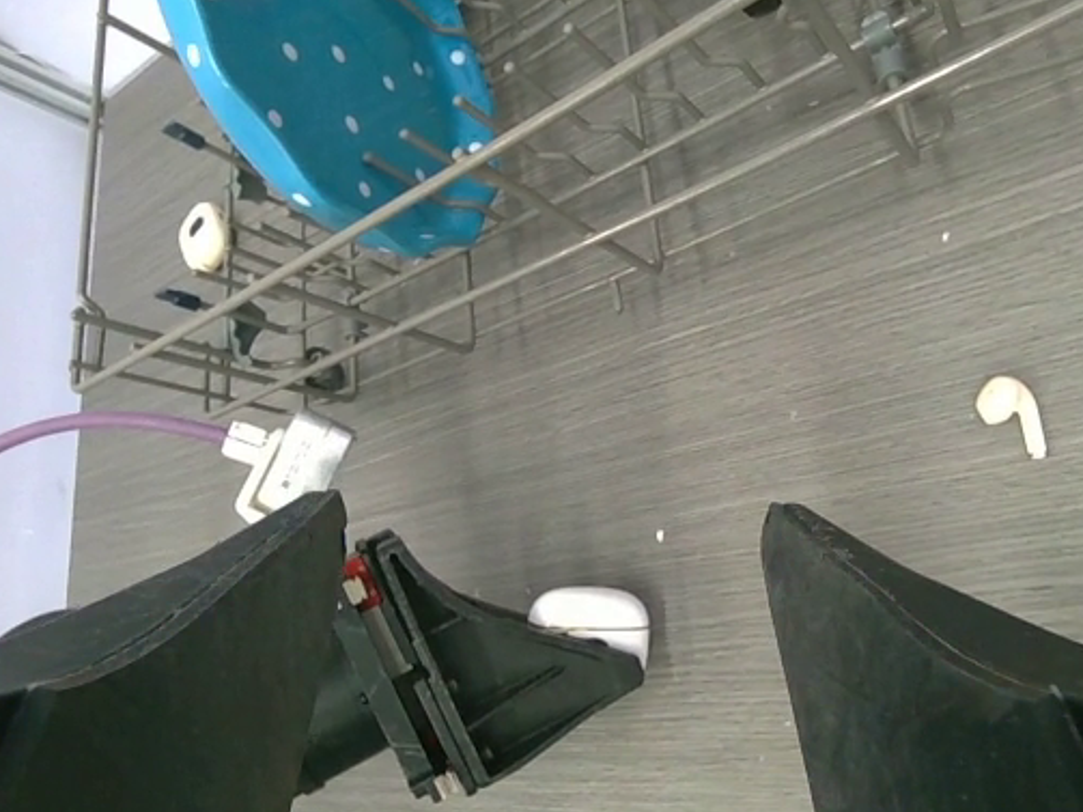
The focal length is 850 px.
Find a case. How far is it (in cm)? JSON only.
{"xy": [595, 610], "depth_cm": 36.8}
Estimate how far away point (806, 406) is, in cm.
35.4
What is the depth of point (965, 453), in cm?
31.4
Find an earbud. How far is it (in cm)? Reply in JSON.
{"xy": [1010, 408], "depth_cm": 29.9}
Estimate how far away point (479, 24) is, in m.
0.504
